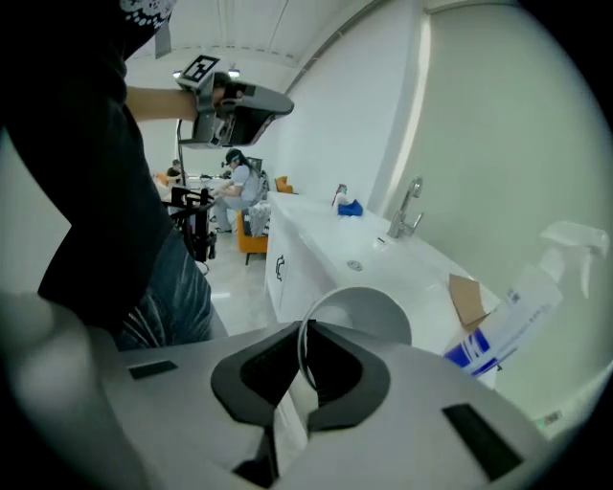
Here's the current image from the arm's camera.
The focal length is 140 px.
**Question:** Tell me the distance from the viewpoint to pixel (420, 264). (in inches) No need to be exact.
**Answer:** 17 inches

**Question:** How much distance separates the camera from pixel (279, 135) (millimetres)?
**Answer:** 2773 millimetres

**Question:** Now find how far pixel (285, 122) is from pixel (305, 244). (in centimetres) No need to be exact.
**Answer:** 331 centimetres

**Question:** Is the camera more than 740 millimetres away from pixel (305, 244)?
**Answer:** No

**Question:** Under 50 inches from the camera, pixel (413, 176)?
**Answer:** Yes

